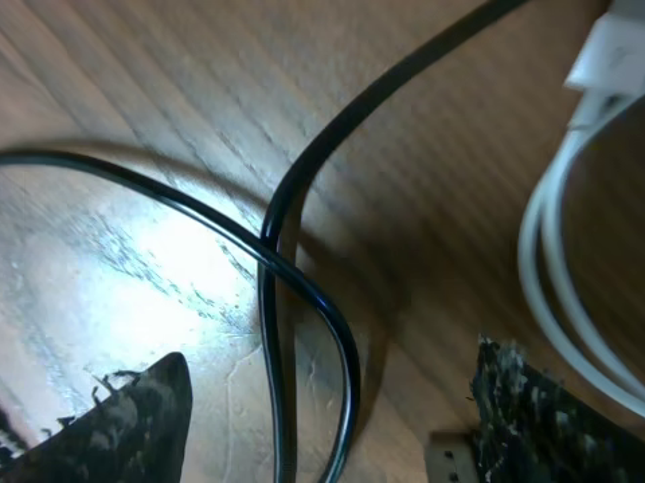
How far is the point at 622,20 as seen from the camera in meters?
0.10

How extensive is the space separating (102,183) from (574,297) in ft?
0.42

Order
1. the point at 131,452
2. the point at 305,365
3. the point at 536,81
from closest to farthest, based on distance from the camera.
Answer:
the point at 131,452 → the point at 536,81 → the point at 305,365

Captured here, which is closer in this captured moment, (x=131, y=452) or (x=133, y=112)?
(x=131, y=452)

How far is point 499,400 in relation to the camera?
0.261ft

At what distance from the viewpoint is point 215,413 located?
13.0 cm

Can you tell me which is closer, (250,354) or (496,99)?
(496,99)

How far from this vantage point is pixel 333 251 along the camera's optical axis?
0.12 meters

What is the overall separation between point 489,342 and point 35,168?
0.433 ft

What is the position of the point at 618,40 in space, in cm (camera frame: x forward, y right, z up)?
(9.6, 6.6, 4.5)

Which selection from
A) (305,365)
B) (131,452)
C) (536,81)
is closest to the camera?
(131,452)

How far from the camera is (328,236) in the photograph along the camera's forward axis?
11.4 cm

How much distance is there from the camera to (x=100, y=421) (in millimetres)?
67

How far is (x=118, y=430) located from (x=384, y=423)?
79 millimetres

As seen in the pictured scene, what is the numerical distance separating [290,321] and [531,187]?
0.231ft

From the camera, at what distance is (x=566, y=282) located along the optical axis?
0.11m

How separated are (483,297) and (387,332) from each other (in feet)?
0.09

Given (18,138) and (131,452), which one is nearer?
(131,452)

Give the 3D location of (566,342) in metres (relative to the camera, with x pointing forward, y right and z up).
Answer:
(0.112, 0.063, -0.026)

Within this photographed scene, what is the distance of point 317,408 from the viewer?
0.411 ft

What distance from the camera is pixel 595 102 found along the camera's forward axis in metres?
0.10

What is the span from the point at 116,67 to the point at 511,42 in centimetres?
9.7

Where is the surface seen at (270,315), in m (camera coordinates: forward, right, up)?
(0.119, -0.014, -0.020)
